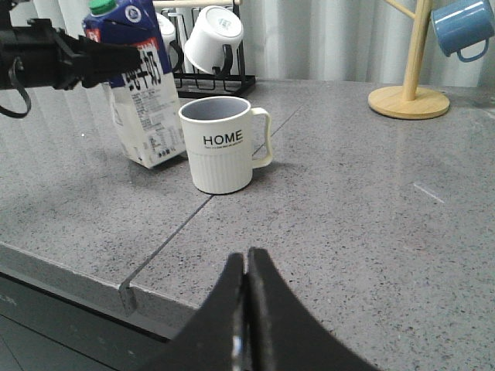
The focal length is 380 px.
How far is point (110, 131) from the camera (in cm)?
66.4
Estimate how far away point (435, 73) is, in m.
0.745
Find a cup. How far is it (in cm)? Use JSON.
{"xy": [217, 123], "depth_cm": 40.2}
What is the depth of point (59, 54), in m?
0.390
